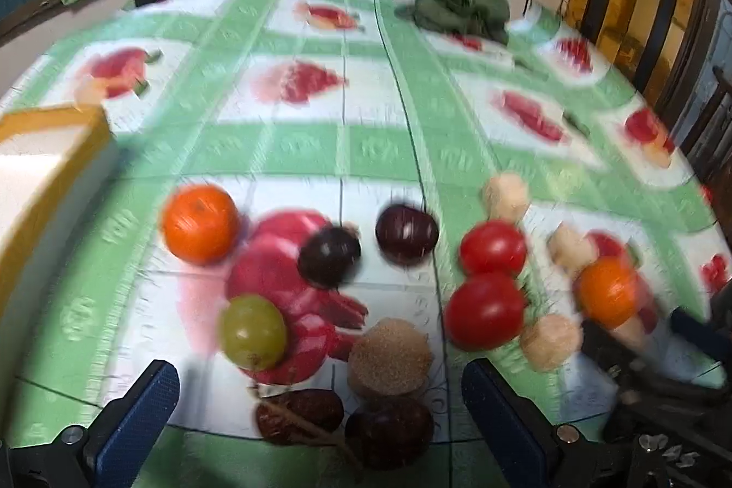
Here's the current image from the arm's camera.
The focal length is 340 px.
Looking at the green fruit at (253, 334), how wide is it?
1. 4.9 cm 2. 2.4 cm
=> 2.
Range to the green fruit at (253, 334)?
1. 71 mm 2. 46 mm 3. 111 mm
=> 3.
